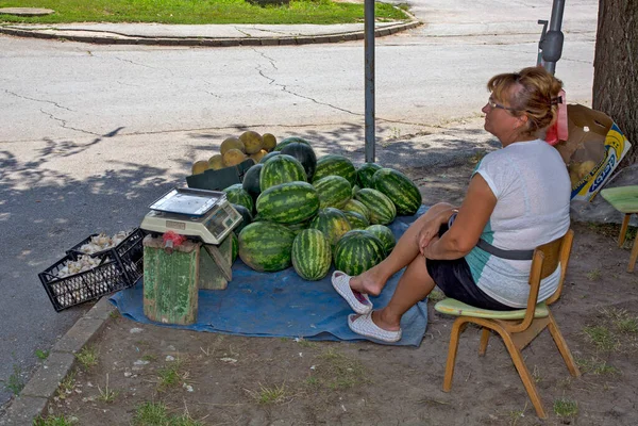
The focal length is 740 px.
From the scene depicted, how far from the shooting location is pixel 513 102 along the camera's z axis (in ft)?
11.6

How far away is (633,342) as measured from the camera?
14.7 feet

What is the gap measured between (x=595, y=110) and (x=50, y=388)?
16.9 ft

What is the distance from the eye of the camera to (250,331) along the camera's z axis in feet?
15.1

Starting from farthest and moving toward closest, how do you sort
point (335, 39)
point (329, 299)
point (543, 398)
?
point (335, 39)
point (329, 299)
point (543, 398)

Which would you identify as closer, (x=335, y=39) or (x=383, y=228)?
(x=383, y=228)

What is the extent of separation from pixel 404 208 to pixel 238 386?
2.48m

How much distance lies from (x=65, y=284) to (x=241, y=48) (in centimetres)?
1048

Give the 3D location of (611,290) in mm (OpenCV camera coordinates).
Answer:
(2026, 533, 5148)

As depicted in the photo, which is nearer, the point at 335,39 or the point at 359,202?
the point at 359,202

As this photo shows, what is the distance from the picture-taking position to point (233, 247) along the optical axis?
17.5ft

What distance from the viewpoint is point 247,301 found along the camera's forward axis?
4.96 m

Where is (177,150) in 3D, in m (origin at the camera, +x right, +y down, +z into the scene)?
(-1.63, -0.71, 8.55)

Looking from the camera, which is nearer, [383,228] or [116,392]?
[116,392]

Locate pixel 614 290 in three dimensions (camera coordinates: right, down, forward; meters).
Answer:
(2.04, 0.53, 5.14)

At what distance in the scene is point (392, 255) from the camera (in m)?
4.43

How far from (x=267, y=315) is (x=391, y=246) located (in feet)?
3.73

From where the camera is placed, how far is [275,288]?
515cm

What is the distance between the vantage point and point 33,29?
15.1 m

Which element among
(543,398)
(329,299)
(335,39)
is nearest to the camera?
(543,398)

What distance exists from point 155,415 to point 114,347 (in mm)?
816

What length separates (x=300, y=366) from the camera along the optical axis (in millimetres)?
4262

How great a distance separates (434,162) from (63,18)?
1108 centimetres
